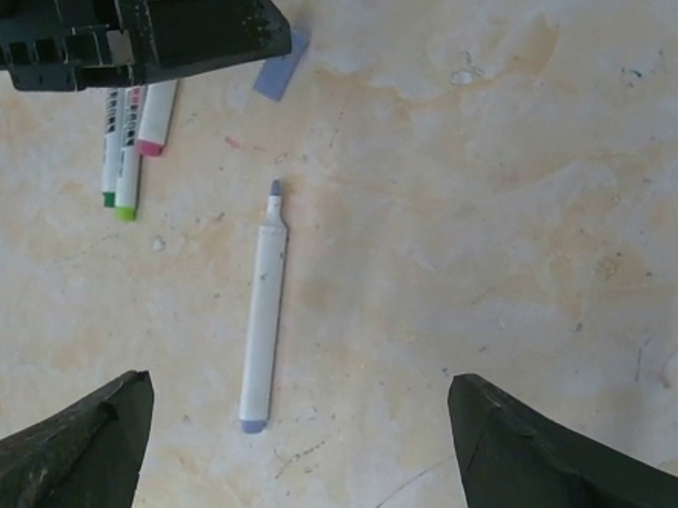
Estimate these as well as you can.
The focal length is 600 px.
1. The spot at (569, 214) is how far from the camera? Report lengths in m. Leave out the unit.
0.209
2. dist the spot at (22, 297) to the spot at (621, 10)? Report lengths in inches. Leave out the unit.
13.8
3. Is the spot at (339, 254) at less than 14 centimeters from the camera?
No.
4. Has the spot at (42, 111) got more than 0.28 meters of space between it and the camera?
Yes.
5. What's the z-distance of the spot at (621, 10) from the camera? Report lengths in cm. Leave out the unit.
20.6
